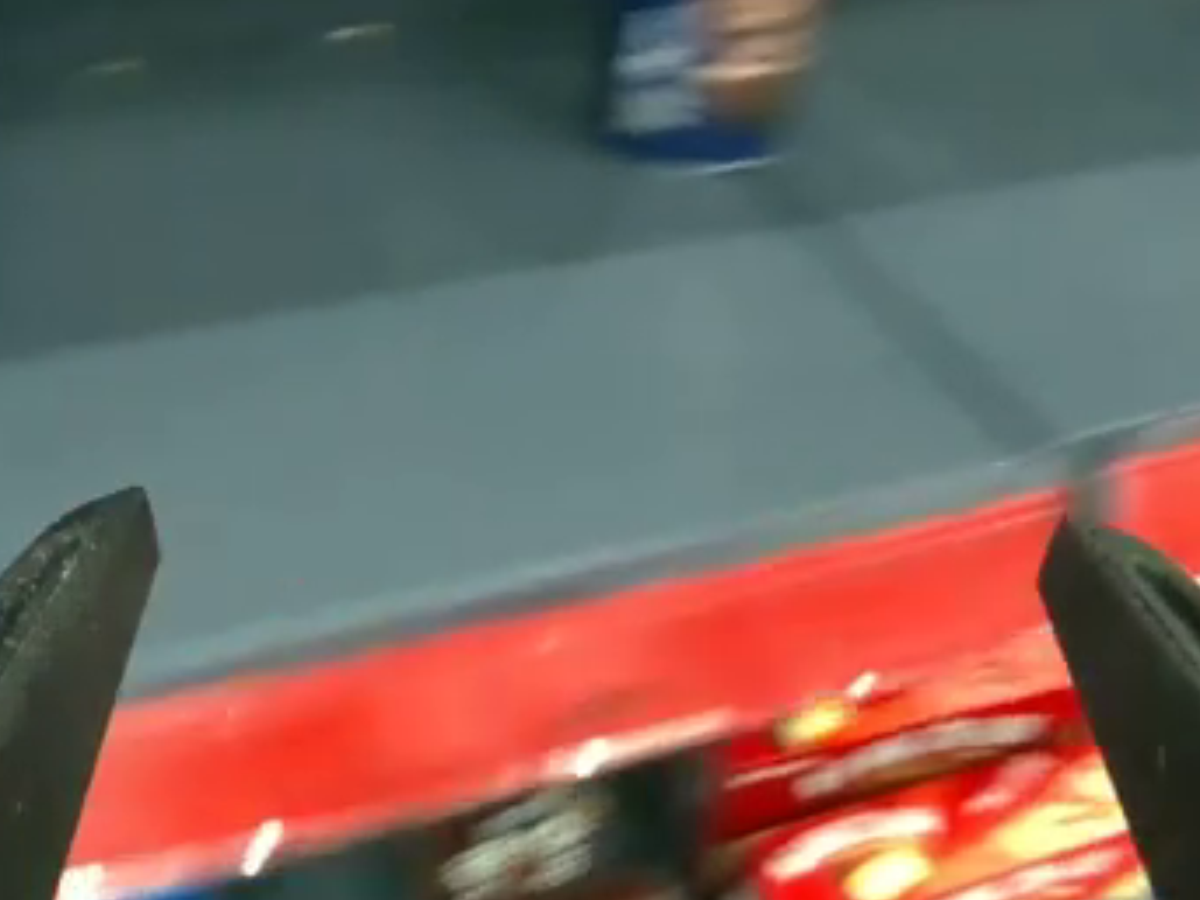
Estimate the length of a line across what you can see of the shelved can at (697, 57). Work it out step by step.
True size ≈ 6.0 cm
Opposite edges: (613, 49), (804, 69)
Size in pixels = √((804 - 613)² + (69 - 49)²) = 192 px
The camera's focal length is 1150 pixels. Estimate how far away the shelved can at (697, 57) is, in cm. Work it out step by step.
Depth = focal length · true size / size in pixels = 1150 · 6.0 / 192 = 35.9 cm
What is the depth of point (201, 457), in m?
0.273
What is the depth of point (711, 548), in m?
0.252
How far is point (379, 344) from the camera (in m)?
0.305
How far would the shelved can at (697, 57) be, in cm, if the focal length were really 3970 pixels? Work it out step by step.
Depth = focal length · true size / size in pixels = 3970 · 6.0 / 192 = 124.1 cm
